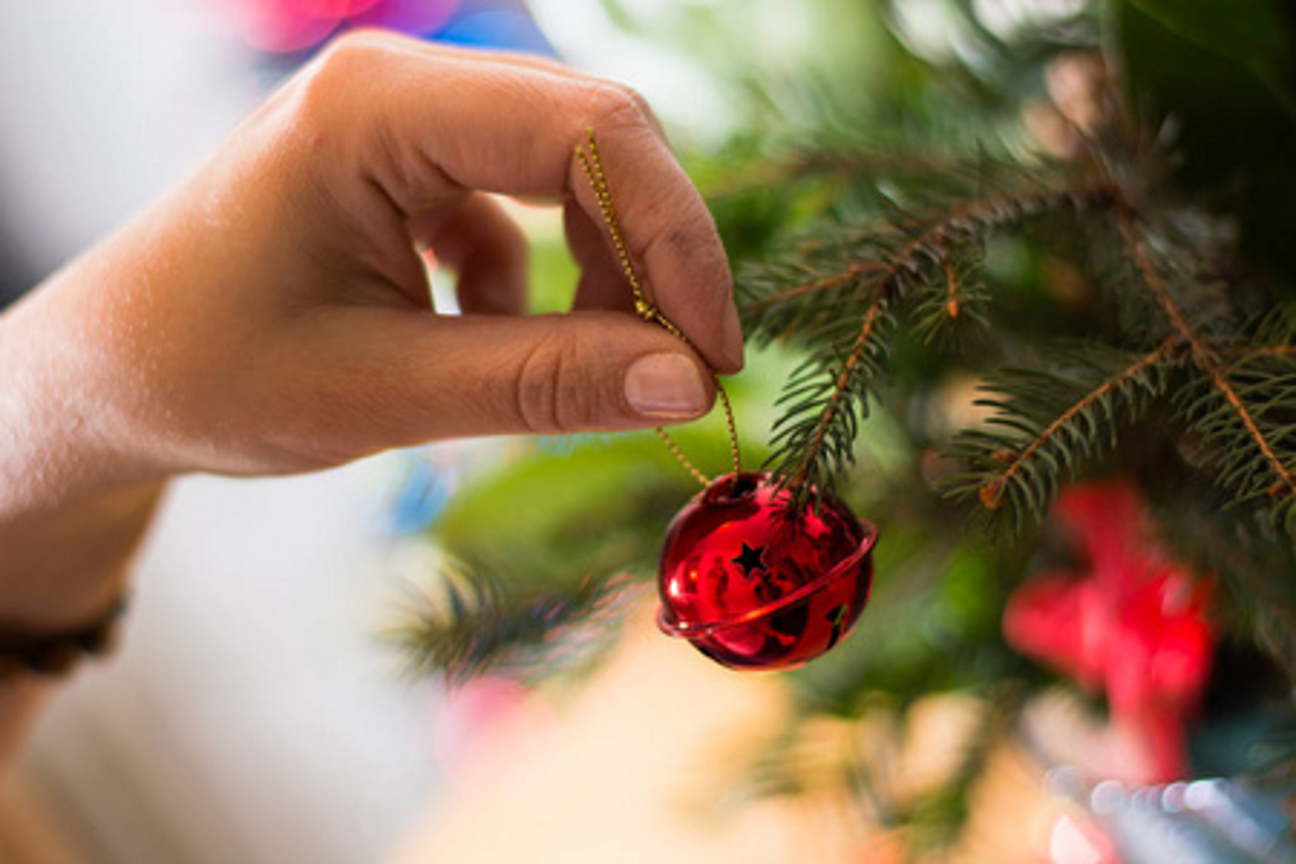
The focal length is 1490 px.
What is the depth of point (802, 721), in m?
0.373
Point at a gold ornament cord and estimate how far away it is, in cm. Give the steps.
Pixel: (643, 300)
Endpoints: (586, 131), (735, 470)
Span in the image = √((735 − 586)² + (470 − 131)²) = 370 px
True span ≈ 6.6 cm
Distance from the camera = focal length × true span / span in the image = 1490 × 6.6 / 370 = 26.6 cm
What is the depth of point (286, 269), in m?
0.281
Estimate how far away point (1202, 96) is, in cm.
30.1
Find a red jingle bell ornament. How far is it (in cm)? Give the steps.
Pixel: (764, 574)
Endpoints: (658, 577), (871, 574)
Span in the image = √((871 − 658)² + (577 − 574)²) = 213 px
True span ≈ 3.6 cm
Distance from the camera = focal length × true span / span in the image = 1490 × 3.6 / 213 = 25.2 cm
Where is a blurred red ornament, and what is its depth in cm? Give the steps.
Pixel: (1121, 623)
Endpoints: (1069, 491), (1182, 776)
Span in the image = √((1182 − 1069)² + (776 − 491)²) = 307 px
True span ≈ 7.0 cm
Distance from the camera = focal length × true span / span in the image = 1490 × 7.0 / 307 = 34.0 cm
